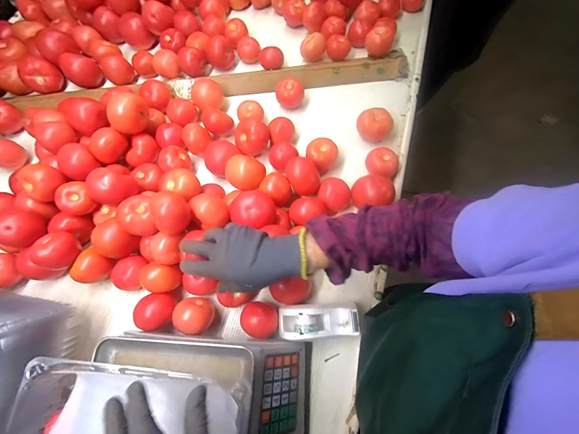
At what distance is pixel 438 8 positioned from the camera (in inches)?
39.43

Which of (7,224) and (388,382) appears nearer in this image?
(388,382)

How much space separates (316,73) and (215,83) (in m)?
0.258

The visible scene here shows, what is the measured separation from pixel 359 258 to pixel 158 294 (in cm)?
36.8

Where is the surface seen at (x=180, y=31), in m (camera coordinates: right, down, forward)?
(-0.303, -0.518, 0.692)

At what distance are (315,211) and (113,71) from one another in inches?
25.40

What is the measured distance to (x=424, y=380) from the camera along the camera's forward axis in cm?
21.9

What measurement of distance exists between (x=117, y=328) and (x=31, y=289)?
0.712 feet

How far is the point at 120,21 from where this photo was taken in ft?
2.224

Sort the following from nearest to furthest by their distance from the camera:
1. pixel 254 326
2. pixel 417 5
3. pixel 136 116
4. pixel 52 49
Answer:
pixel 254 326, pixel 136 116, pixel 52 49, pixel 417 5

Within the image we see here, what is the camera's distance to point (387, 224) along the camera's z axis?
0.988ft

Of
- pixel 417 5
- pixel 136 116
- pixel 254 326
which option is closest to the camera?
pixel 254 326

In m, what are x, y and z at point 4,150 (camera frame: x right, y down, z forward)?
(-0.661, -0.155, 0.575)

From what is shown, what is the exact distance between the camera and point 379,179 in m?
0.496

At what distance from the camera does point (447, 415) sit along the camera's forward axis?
185 millimetres

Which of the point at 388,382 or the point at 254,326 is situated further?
the point at 254,326

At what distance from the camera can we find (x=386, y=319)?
1.022 ft

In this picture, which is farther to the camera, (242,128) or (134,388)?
(242,128)

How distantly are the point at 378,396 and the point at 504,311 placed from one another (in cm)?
18.4

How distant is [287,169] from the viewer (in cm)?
51.3

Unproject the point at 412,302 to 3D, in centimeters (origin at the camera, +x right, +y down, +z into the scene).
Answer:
(13.4, 9.3, 26.9)

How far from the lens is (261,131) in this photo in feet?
1.782

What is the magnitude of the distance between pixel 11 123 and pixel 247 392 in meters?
0.848
